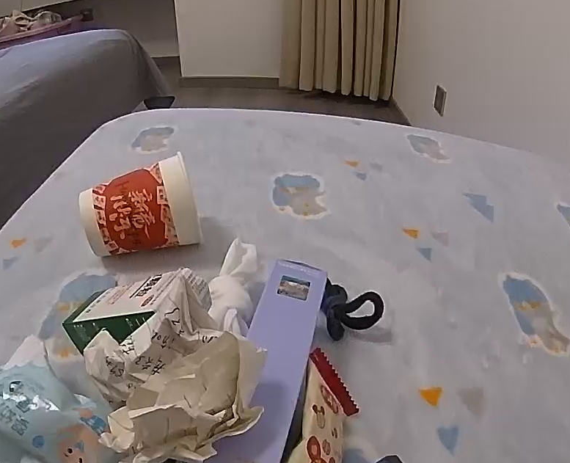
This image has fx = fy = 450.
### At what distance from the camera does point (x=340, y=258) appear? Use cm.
Its depth is about 34.8 cm.

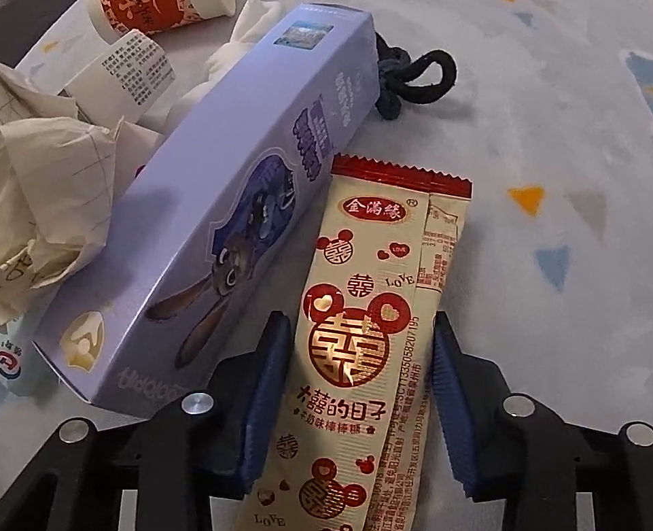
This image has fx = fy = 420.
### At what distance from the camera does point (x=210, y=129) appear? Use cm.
Its depth is about 11.3 cm.

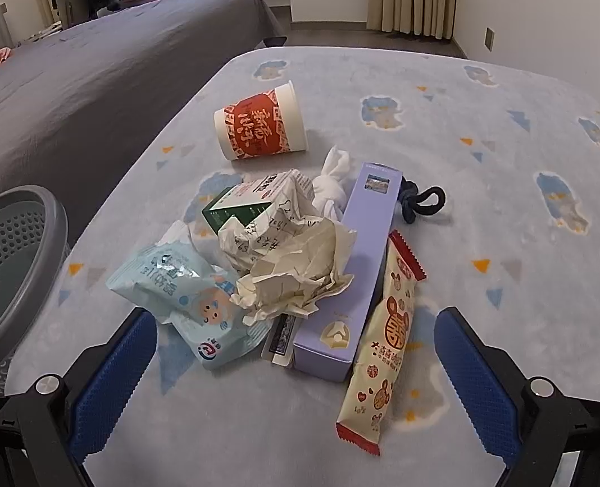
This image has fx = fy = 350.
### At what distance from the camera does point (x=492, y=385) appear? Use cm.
Its depth is about 7.0 cm.

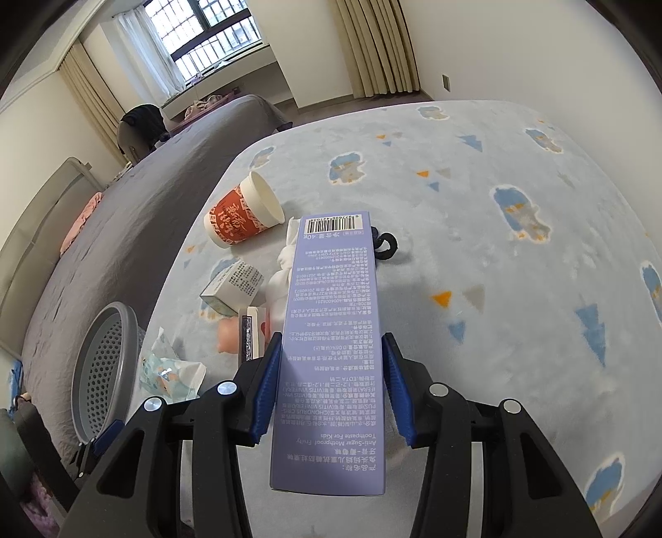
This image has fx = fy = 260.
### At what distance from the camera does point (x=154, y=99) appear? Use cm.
Its depth is about 167.4 cm.

